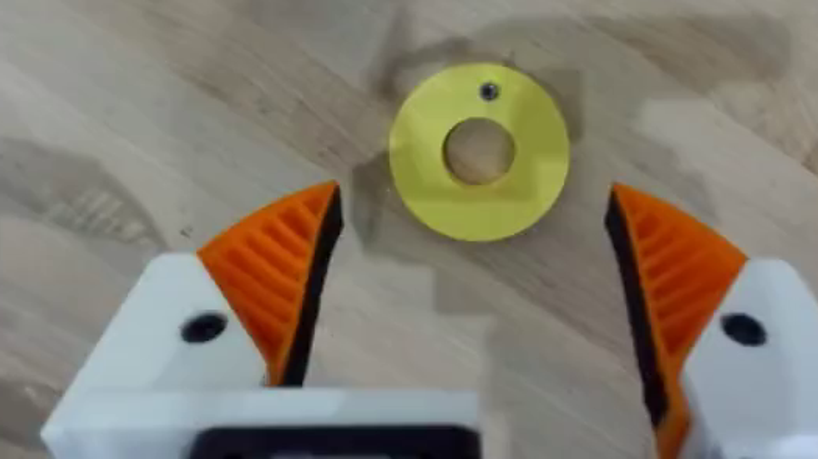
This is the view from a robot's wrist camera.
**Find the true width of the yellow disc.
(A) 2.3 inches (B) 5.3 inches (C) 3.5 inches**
(C)

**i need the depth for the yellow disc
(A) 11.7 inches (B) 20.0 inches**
(A)

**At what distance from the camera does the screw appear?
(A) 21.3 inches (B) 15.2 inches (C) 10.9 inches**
(C)

